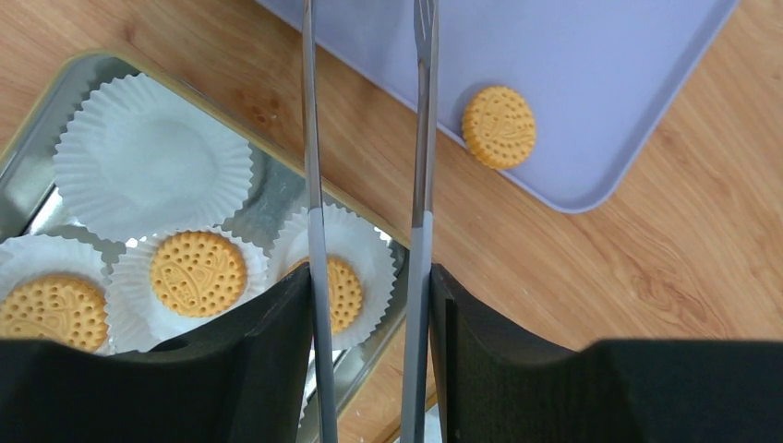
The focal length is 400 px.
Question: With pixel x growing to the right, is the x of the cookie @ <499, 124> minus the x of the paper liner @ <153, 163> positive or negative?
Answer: positive

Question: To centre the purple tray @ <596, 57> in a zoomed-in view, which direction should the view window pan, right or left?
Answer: right

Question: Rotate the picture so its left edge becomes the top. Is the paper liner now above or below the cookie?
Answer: above

